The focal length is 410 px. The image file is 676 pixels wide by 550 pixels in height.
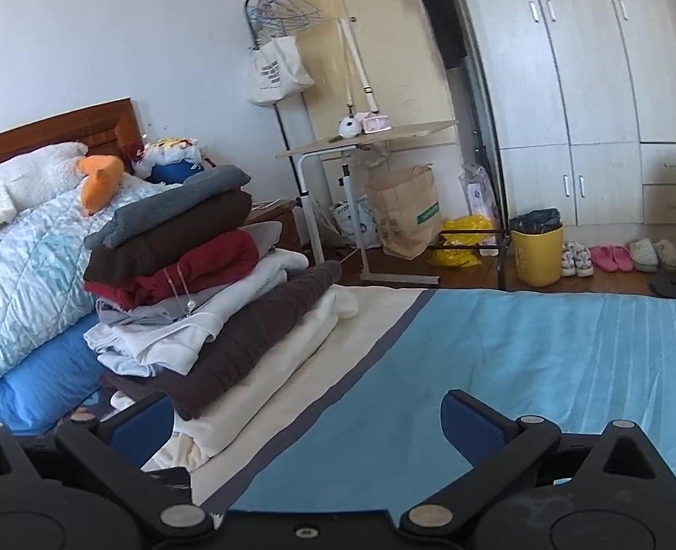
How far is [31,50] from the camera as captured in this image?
0.97 meters

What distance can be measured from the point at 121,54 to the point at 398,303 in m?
1.39

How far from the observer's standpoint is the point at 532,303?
0.66 metres

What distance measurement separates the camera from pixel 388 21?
70.33 inches

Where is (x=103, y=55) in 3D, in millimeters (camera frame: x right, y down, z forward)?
(-848, -836, 1219)

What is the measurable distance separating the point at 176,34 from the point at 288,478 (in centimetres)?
177.6

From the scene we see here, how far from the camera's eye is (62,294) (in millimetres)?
625

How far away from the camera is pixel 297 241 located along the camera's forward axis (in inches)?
61.54

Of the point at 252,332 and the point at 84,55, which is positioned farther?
the point at 84,55

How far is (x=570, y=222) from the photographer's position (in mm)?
1727

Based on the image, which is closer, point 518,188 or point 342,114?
point 518,188

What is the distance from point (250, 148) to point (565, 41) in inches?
60.53

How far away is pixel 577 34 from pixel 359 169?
1.27 m

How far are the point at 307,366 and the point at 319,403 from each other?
0.305 feet

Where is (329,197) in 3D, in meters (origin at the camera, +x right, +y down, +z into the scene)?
(-0.038, -0.386, 2.076)

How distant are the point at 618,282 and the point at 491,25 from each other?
3.942 feet

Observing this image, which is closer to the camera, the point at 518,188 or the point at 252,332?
the point at 252,332

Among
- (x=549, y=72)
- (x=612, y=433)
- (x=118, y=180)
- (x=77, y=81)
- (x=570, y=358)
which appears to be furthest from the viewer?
(x=549, y=72)

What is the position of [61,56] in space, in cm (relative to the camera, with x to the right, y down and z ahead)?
(-93.9, -78.5, 107.3)

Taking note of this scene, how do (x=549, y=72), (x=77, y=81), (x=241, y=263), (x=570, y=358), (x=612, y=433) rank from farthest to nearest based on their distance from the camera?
1. (x=549, y=72)
2. (x=77, y=81)
3. (x=241, y=263)
4. (x=570, y=358)
5. (x=612, y=433)

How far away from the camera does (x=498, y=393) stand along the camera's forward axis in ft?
1.59

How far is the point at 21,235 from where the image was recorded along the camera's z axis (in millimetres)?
631

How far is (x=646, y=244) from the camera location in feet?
4.89
